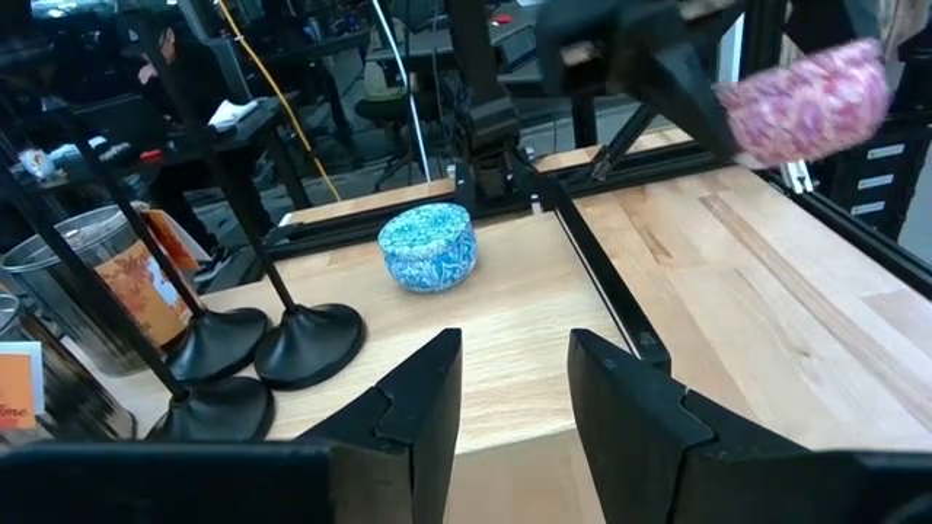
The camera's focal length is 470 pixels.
[request] Move the jaws to point at the orange label at pixel (18,402): how far each way? (Unit: meters) Roughly is fine.
[reply] Left: 0.19 metres / down: 0.06 metres.
[request] Move the jaws to point at the metal tin at pixel (85,415): how far each way? (Unit: meters) Roughly is fine.
[reply] Left: 0.20 metres / down: 0.09 metres.
[request] Along the gripper's pointing direction, would the orange label at pixel (18,402) lie beyond a 0.03 metres advance?
[reply] Yes.
[request] how much further does the gripper need to advance to be level with the metal tin at pixel (85,415)
(Unit: meters) Roughly is fine.
[reply] 0.10 metres.
